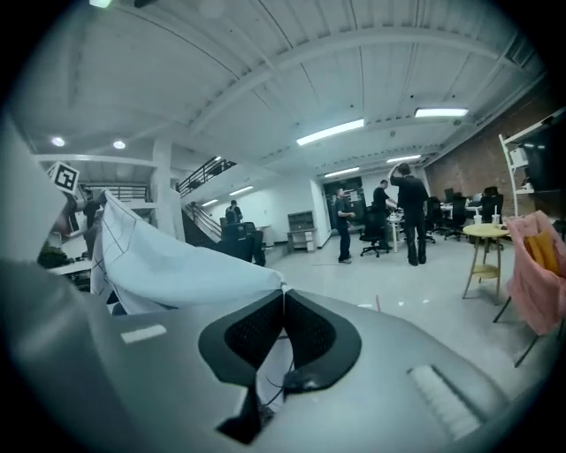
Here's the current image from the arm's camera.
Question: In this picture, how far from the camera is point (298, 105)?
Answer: About 1.66 m

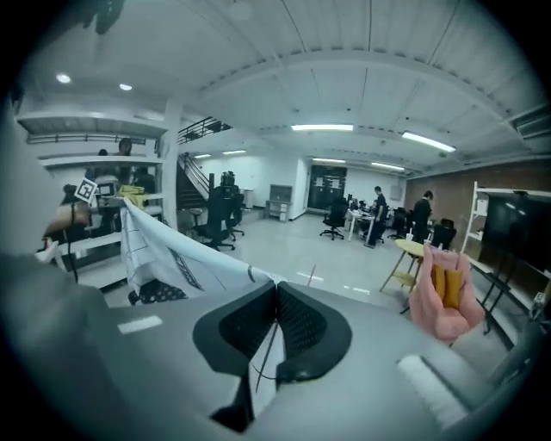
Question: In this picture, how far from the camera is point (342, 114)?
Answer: About 1.98 m

